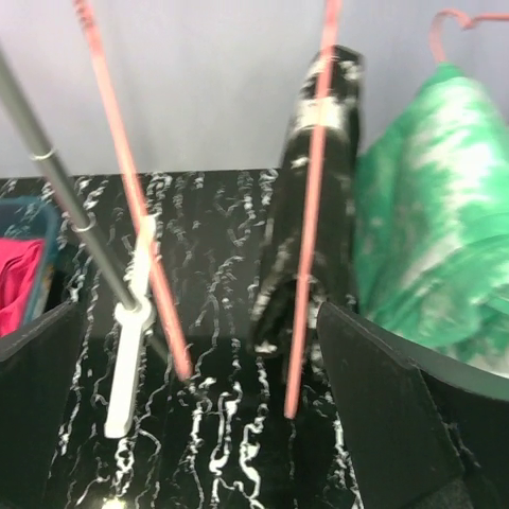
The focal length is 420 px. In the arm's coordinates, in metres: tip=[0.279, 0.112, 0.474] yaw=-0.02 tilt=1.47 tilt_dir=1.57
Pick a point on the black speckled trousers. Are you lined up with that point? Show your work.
Black speckled trousers: at (327, 180)
Where the gripper would land if lowered vertically: (263, 474)
Error right in the picture ≈ 0.082 m
Error up in the picture ≈ 0.168 m
Picture right, in the arm's axes = (cos(yaw), sin(yaw)) = (cos(-0.02), sin(-0.02)) = (1.000, -0.020)
Picture up, in the arm's axes = (-sin(yaw), cos(yaw)) = (0.020, 1.000)
Move = error right · picture right + error up · picture up = 0.082 · (1.000, -0.020) + 0.168 · (0.020, 1.000) = (0.085, 0.166) m
New position = tip + move = (0.279, 0.112) + (0.085, 0.166) = (0.364, 0.278) m
Distance to move = √(0.085² + 0.166²) = 0.186 m
Lined up (within 0.02 m)? 0.186 ≥ 0.02, so no
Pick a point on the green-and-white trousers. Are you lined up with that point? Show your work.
Green-and-white trousers: at (443, 212)
Where the gripper would land if lowered vertically: (263, 474)
Error right in the picture ≈ 0.168 m
Error up in the picture ≈ 0.140 m
Picture right, in the arm's axes = (cos(yaw), sin(yaw)) = (cos(-0.02), sin(-0.02)) = (1.000, -0.020)
Picture up, in the arm's axes = (-sin(yaw), cos(yaw)) = (0.020, 1.000)
Move = error right · picture right + error up · picture up = 0.168 · (1.000, -0.020) + 0.140 · (0.020, 1.000) = (0.171, 0.137) m
New position = tip + move = (0.279, 0.112) + (0.171, 0.137) = (0.450, 0.249) m
Distance to move = √(0.171² + 0.137²) = 0.219 m
Lined up (within 0.02 m)? 0.219 ≥ 0.02, so no
